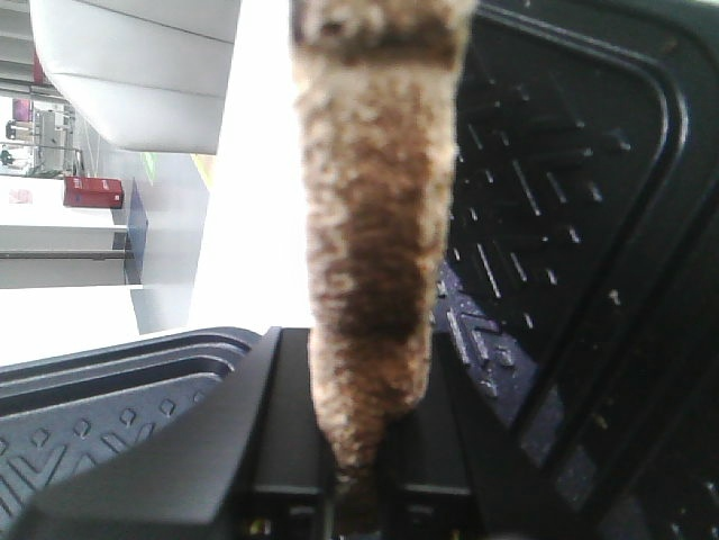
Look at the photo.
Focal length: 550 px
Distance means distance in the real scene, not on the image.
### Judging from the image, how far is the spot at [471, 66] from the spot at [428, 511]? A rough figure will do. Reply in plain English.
The actual distance between the spot at [471, 66] and the spot at [428, 511] is close to 133 mm.

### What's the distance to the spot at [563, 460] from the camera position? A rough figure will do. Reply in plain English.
Seen from the camera, the spot at [563, 460] lies at a depth of 135 mm.

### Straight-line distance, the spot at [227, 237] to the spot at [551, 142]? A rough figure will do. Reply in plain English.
Straight-line distance, the spot at [227, 237] to the spot at [551, 142]: 432 mm.

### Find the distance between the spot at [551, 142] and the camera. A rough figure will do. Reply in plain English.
Relative to the camera, the spot at [551, 142] sits at a depth of 141 mm.

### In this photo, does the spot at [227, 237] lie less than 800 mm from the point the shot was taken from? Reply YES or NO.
YES

